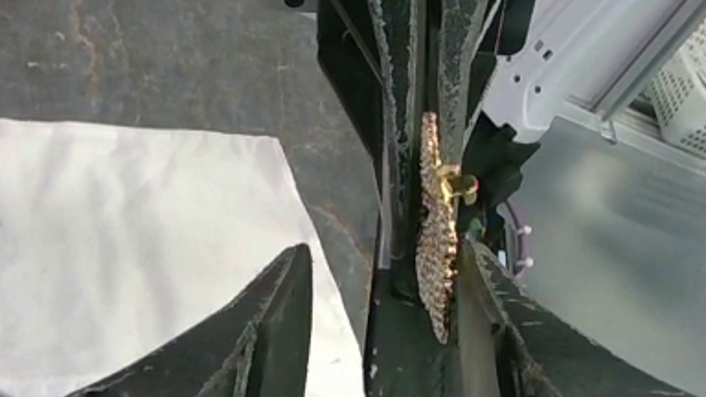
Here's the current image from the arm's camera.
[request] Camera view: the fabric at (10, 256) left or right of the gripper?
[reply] Left
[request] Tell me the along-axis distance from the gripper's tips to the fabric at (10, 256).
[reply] 18 cm
